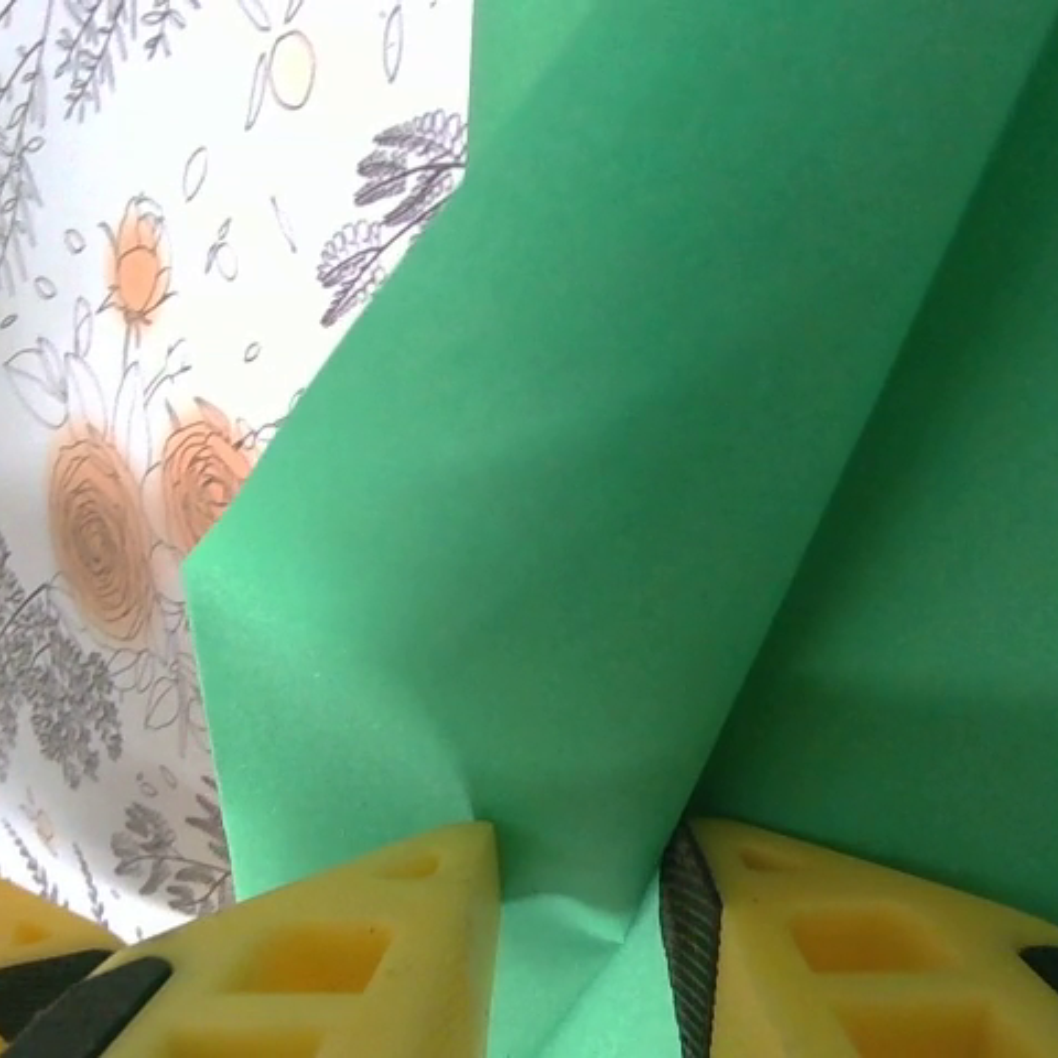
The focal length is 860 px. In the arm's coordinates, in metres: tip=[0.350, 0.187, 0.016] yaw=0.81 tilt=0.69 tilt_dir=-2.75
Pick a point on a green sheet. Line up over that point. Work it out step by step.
Green sheet: pixel (490, 585)
Going straight down, the gripper lands at: (592, 856)
Offset right in the image ≈ 0.001 m
Offset up in the image ≈ 0.034 m
Image right, in the arm's axes = (cos(yaw), sin(yaw)) = (cos(0.81), sin(0.81)) = (0.689, 0.724)
Image up, in the arm's axes = (-sin(yaw), cos(yaw)) = (-0.724, 0.689)
Move = offset right * image right + offset up * image up = 0.001 * (0.689, 0.724) + 0.034 * (-0.724, 0.689) = (-0.024, 0.024) m
Target = tip + move = (0.350, 0.187) + (-0.024, 0.024) = (0.326, 0.211) m
Distance to move = sqrt((-0.024)^2 + 0.024^2) = 0.034 m
Lined up before moving (within 0.02 m)? 0.034 >= 0.02, so no
